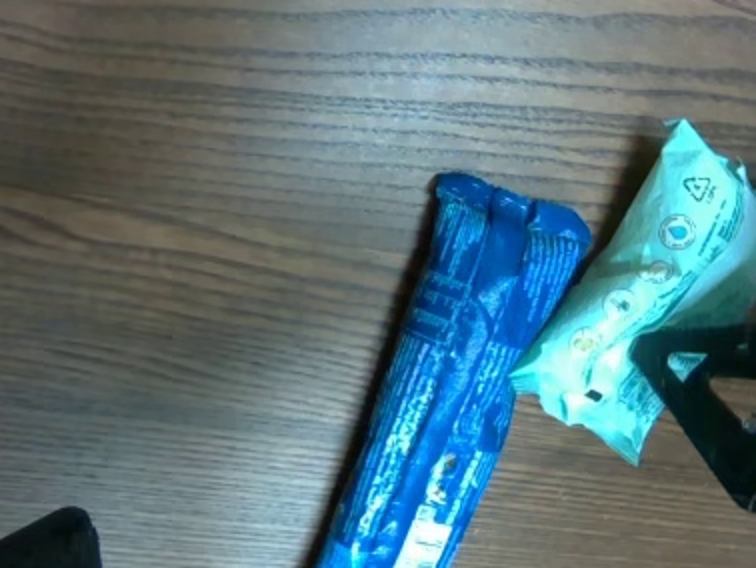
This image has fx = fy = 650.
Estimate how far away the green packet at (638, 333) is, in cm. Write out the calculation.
Actual size ≈ 11.5 cm
Edges: (580, 424), (745, 171)
Apparent size = √((745 - 580)² + (424 - 171)²) = 302 px
Depth = focal length · actual size / apparent size = 650 · 11.5 / 302 = 24.8 cm
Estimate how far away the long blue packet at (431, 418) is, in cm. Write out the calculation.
Actual size ≈ 5.1 cm
Edges: (379, 400), (502, 442)
Apparent size = √((502 - 379)² + (442 - 400)²) = 130 px
Depth = focal length · actual size / apparent size = 650 · 5.1 / 130 = 25.5 cm
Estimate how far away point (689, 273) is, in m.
0.24
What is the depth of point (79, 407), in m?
0.24
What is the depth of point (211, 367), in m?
0.25
